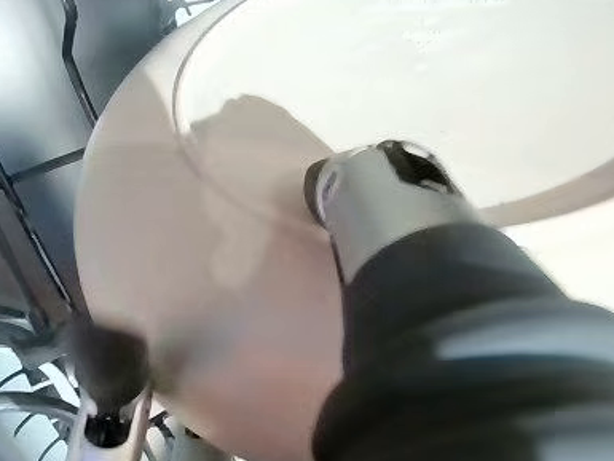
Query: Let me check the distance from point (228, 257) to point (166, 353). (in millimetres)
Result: 27
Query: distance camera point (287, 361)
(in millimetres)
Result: 103
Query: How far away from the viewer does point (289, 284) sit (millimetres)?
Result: 110
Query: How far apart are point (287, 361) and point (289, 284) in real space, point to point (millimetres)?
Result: 17
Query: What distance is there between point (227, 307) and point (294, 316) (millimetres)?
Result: 16
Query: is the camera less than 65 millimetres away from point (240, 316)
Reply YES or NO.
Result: NO
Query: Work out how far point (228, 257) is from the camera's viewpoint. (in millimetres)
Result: 115
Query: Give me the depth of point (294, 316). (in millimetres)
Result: 106
